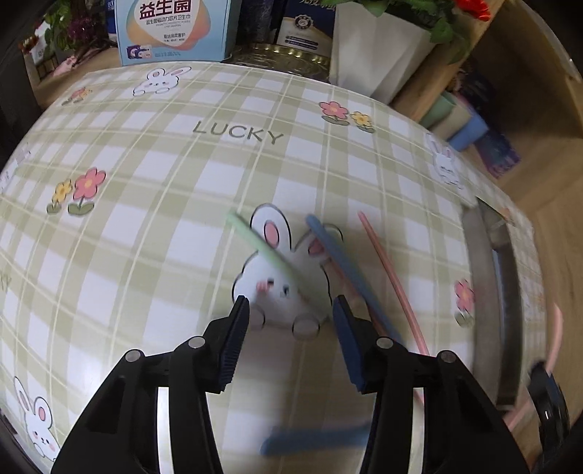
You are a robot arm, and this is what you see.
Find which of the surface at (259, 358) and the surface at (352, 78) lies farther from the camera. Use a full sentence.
Between the surface at (259, 358) and the surface at (352, 78), the object deeper in the scene is the surface at (352, 78).

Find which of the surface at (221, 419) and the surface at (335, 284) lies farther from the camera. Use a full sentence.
Between the surface at (221, 419) and the surface at (335, 284), the object deeper in the scene is the surface at (335, 284).

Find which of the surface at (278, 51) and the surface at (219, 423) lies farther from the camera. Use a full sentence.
Between the surface at (278, 51) and the surface at (219, 423), the object deeper in the scene is the surface at (278, 51).

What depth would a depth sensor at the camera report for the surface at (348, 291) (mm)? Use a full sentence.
In camera coordinates, the surface at (348, 291) has a depth of 163mm.

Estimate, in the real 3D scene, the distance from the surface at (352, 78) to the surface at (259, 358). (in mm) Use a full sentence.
The actual distance between the surface at (352, 78) and the surface at (259, 358) is close to 393mm.

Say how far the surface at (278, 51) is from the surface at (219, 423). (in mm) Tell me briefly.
Straight-line distance, the surface at (278, 51) to the surface at (219, 423): 623mm.

